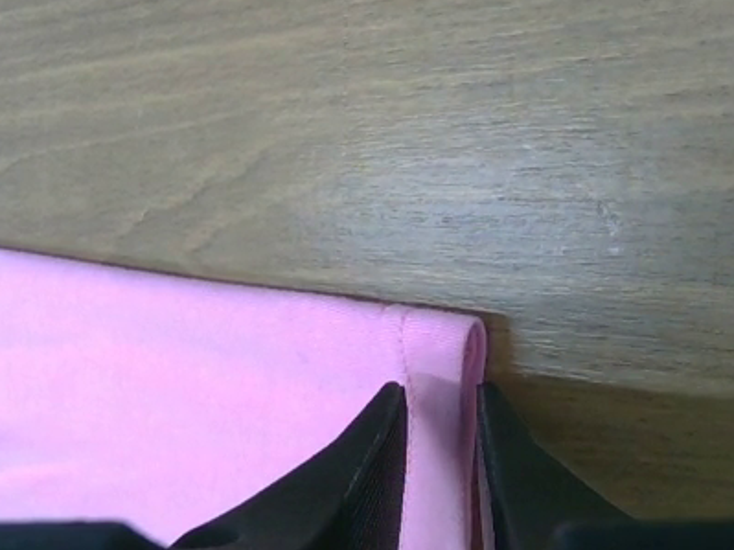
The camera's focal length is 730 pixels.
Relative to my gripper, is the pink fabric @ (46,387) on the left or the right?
left
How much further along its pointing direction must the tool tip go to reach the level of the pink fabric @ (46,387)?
approx. 5.1 centimetres
